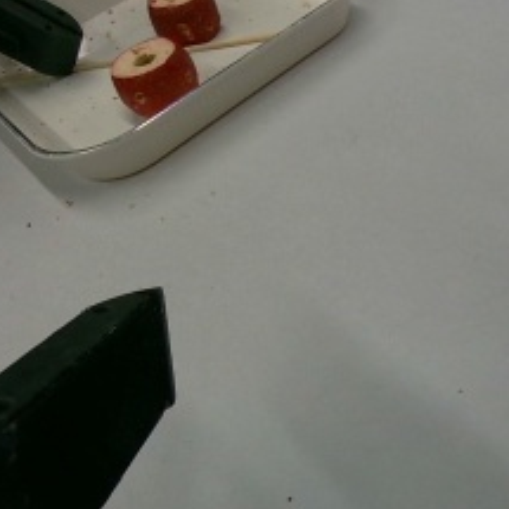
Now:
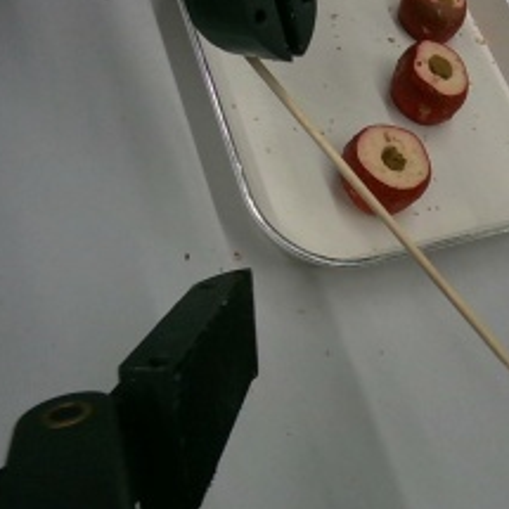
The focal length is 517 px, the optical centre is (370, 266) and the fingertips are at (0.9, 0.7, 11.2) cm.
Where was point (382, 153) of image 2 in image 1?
[134, 62]
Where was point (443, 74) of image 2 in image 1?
out of view
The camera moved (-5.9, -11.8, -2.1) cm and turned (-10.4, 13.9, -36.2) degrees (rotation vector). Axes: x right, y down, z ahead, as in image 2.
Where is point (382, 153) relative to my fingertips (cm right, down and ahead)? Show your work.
In image 1: (134, 62)
Lens distortion: small
Corrected for the turn = (134, 62) rotated by (10.4, -13.9, 36.2) degrees = (183, -262)
Parallax in y = -262 - 153 = -415 px
Pixels from centre = -262 - 266 = -528 px
Depth = (focal length · move down - pixels from centre · move ahead) / parallax = (517 · (-11.8) - (-528) · (-2.1)) / (-415) = (-6100.6 - 1108.8) / (-415) = -7209.4 / (-415) = 17.4 cm
Right of the camera = (x - centre x) · depth / focal length = (382 - 370) · 17.4 / 517 = 0.4 cm
Down from the camera = (y - centre y) · depth / focal length = (153 - 266) · 17.4 / 517 = -3.8 cm
Offset = (right, down, depth) - fingertips = (0.4, -3.8, 17.4) - (0.9, 0.7, 11.2) = (-0.5, -4.5, 6.2) cm
Between the fingers? no
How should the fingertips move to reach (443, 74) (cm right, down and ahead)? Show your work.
In image 1: out of view, so can't triangulate
Depth by eye ≈ 20.4 cm
Right of the camera = (x - centre x) · depth / focal length = (443 - 370) · 20.4 / 517 = 2.9 cm
Down from the camera = (y - centre y) · depth / focal length = (74 - 266) · 20.4 / 517 = -7.6 cm
Offset = (right, down, depth) - fingertips = (2.9, -7.6, 20.4) - (0.9, 0.7, 11.2) = (2.0, -8.3, 9.2) cm
Between the fingers? no
